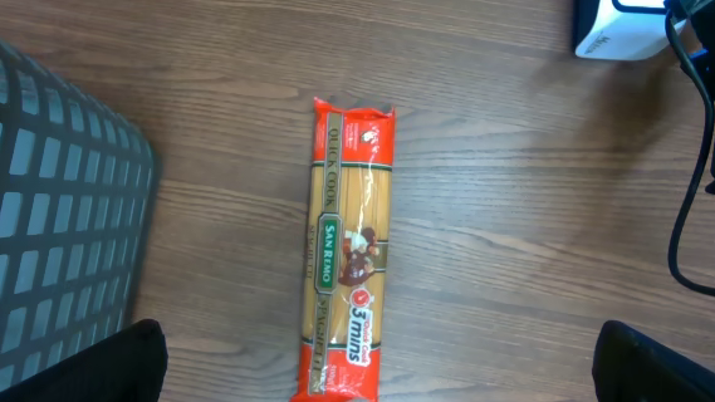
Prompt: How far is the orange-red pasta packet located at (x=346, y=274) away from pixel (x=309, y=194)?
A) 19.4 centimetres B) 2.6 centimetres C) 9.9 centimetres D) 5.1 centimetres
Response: C

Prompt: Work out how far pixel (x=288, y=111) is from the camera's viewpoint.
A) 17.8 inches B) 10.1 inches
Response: A

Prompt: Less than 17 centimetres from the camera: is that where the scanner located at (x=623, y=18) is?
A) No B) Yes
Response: A

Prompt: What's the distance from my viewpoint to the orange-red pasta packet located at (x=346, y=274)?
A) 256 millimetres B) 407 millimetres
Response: B

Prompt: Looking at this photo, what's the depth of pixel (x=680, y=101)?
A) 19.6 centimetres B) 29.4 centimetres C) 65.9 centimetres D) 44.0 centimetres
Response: D

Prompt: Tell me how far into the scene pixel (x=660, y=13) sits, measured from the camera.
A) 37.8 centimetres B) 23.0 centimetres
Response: A

